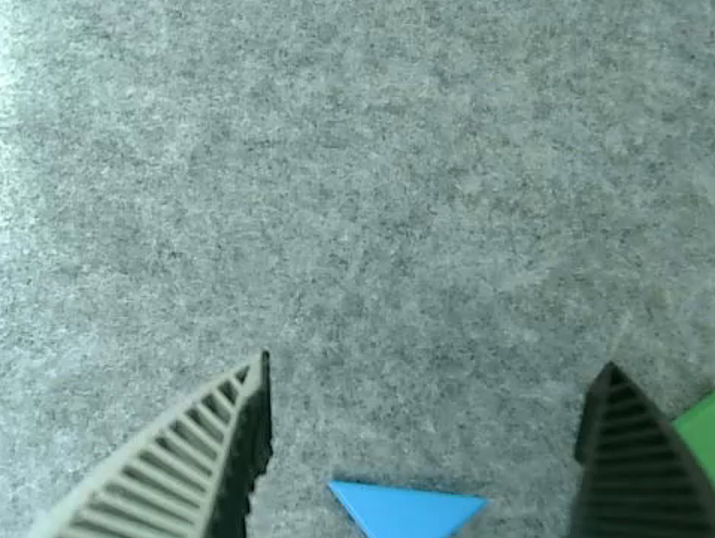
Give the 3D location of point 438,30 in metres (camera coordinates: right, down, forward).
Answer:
(0.023, -0.067, 0.193)

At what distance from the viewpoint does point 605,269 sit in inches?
7.91

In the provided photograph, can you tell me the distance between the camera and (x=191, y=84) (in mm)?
187

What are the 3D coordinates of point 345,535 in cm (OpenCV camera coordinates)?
(-0.3, 7.4, 18.8)

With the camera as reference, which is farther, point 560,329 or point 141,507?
point 560,329

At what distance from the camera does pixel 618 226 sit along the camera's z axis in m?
0.20

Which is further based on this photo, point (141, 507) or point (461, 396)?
point (461, 396)

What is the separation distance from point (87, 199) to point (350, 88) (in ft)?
0.26

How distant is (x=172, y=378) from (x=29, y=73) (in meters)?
0.09

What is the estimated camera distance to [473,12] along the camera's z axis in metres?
0.19

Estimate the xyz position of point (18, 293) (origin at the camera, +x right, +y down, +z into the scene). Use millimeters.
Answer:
(-92, 7, 181)

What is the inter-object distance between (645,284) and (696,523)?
12.8cm

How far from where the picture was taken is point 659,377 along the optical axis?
0.659ft

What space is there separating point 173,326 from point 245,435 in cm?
8.5

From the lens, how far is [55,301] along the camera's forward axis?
7.17 inches

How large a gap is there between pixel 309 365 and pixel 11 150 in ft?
0.33

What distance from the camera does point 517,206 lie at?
198 millimetres

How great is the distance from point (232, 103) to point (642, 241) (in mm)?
125

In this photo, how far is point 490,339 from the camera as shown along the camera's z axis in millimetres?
196

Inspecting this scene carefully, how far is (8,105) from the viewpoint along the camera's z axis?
183 mm

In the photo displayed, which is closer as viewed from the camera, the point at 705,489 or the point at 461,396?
the point at 705,489
